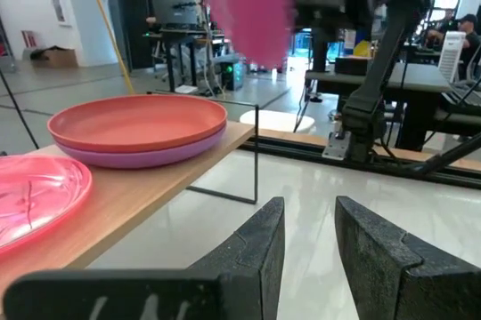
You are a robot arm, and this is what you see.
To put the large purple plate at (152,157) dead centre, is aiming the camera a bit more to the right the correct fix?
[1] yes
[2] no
[2] no
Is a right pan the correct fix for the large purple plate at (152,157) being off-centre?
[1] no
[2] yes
[1] no
